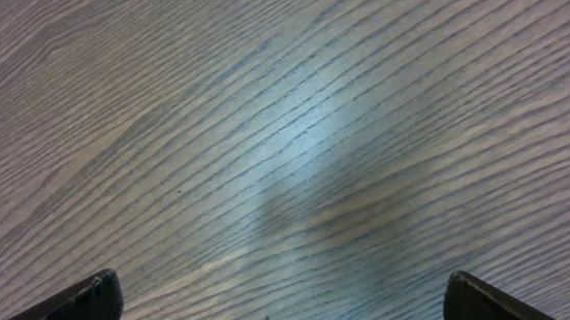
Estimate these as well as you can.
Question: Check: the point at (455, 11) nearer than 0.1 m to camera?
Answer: No

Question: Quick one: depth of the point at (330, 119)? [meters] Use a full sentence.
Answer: The scene depth at the point at (330, 119) is 0.229 m.

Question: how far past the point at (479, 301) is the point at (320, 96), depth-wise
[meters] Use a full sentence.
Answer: Behind the point at (479, 301), at a greater camera distance, sits the point at (320, 96), by 0.152 m.

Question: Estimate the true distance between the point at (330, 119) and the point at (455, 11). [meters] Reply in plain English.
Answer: Straight-line distance, the point at (330, 119) to the point at (455, 11): 0.105 m.

